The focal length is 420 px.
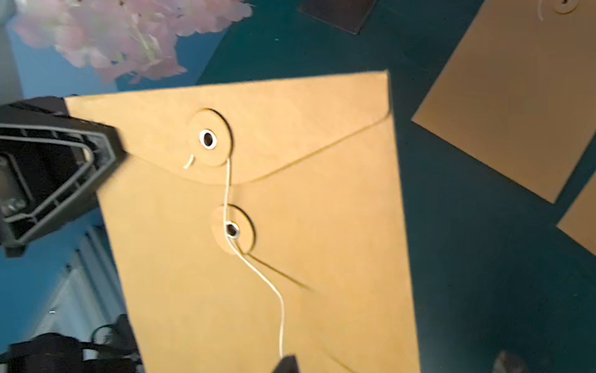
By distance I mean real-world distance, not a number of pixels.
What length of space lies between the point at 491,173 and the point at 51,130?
0.333 meters

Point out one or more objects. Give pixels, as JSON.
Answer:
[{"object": "string", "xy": [282, 313]}]

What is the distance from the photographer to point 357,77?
6.17 inches

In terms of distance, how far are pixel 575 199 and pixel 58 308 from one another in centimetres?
84.7

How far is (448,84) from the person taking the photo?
43.1cm

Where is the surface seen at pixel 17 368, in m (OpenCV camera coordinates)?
(-0.277, 0.171, 0.526)

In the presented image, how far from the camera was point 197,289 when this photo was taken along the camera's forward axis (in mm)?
235

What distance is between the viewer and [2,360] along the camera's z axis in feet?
1.730

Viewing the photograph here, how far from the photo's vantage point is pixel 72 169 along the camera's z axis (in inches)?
9.75

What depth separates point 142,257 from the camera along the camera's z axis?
24.9cm

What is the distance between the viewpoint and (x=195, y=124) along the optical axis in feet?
0.663

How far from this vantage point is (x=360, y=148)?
16.4 centimetres

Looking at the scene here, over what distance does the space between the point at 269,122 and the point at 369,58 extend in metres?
0.382

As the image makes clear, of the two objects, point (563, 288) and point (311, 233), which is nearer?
point (311, 233)

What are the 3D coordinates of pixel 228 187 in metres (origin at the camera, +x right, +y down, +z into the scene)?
(-0.029, -0.001, 0.203)

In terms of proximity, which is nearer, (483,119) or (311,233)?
(311,233)

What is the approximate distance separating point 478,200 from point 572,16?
194 millimetres
